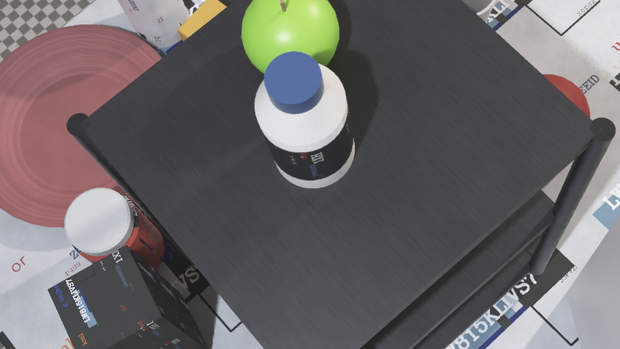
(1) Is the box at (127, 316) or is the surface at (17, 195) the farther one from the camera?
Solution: the surface at (17, 195)
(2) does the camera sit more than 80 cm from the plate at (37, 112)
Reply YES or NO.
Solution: YES
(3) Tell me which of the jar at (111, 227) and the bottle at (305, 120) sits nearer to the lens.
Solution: the bottle
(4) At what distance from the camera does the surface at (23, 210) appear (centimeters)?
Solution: approximately 93.8 cm
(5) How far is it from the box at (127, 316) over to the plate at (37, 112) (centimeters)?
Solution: approximately 35.4 cm
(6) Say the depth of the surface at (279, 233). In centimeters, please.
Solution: approximately 56.2 cm
